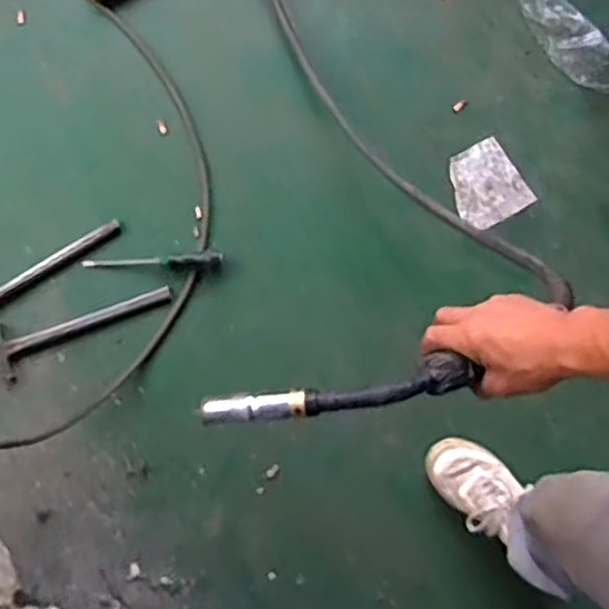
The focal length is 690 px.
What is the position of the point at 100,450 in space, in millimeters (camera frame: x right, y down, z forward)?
(-361, 241, 1308)

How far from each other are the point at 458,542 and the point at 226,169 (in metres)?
0.79

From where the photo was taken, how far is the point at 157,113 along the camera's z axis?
4.445ft

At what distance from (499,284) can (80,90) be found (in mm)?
895

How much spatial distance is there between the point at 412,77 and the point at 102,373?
834 millimetres

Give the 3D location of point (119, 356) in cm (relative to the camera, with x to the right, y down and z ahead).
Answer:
(-33.8, 8.3, 131.6)

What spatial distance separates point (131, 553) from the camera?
1.30 m

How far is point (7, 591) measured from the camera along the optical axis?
2.494 feet

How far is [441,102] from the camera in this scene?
1400 millimetres

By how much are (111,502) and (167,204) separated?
533mm

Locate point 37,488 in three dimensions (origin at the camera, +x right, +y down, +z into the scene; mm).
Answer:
(-465, 301, 1301)

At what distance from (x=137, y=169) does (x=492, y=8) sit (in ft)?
2.79

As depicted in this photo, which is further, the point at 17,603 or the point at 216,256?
the point at 216,256

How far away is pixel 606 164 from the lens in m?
1.40

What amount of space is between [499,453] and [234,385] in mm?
501

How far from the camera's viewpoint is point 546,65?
144.7cm

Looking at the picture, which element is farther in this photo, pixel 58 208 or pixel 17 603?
pixel 58 208

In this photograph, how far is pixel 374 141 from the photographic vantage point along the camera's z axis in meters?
1.29

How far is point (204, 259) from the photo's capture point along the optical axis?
4.305 feet

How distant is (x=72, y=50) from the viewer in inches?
52.86
